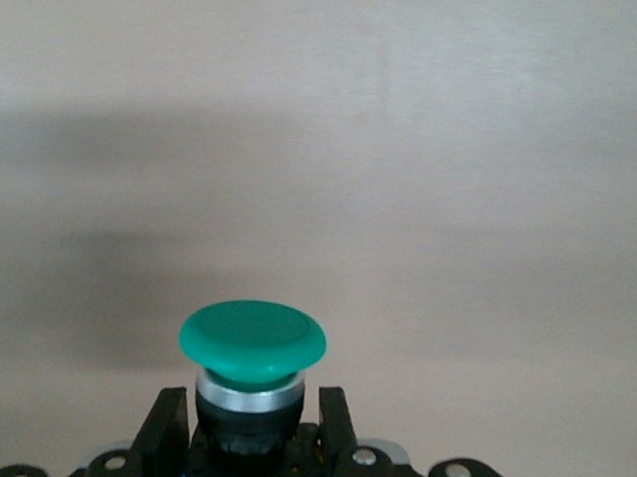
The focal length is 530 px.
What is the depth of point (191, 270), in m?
0.300
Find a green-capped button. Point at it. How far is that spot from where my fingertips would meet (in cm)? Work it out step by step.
Where the fingertips would meet: at (251, 414), depth ≈ 16.4 cm
Green-capped button: at (253, 342), depth ≈ 13.0 cm
Forward = object depth - fingertip depth = 13.0 - 16.4 = -3.4 cm
Right of the fingertips ≈ 0.3 cm
Down from the fingertips ≈ -3.0 cm
Total distance = sqrt(forward^2 + right^2 + down^2) = sqrt((-3.4)^2 + 0.3^2 + (-3.0)^2) = 4.5 cm
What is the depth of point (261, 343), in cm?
12.9
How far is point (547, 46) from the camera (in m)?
0.277
